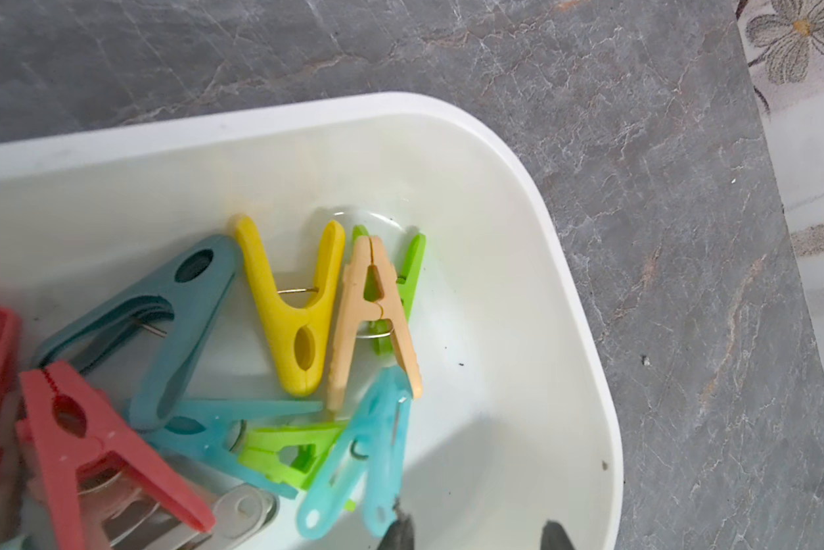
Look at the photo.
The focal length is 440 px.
**Question:** Which direction, right or left, would the blue clothespin located at (368, 450) need to go to end up on the other side of the teal clothespin located at (194, 433) as seen by the camera?
A. right
B. left
**Answer:** B

**Question:** Using only one horizontal arrow key, which one, left or right, walks a crosshair from the teal clothespin located at (194, 433) onto the blue clothespin located at (368, 450)?
A. right
B. left
**Answer:** A

**Question:** If the picture were mirrored top-to-bottom, would the blue clothespin located at (368, 450) then sit nearer the bottom edge than the yellow clothespin located at (294, 327)?
A. yes
B. no
**Answer:** B

